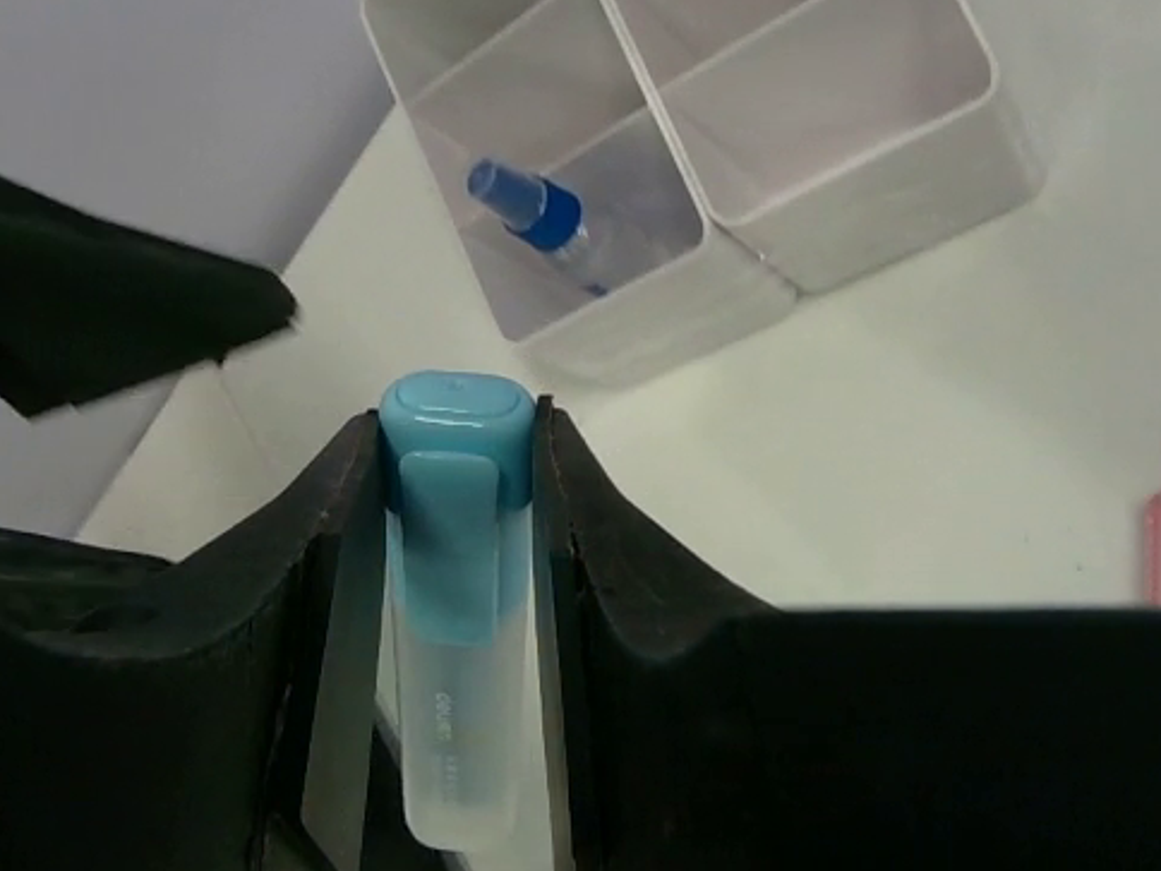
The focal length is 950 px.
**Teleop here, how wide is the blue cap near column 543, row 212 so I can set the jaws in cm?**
2.0cm

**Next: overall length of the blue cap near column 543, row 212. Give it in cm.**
4.0cm

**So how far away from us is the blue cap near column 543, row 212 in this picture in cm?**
31.2cm

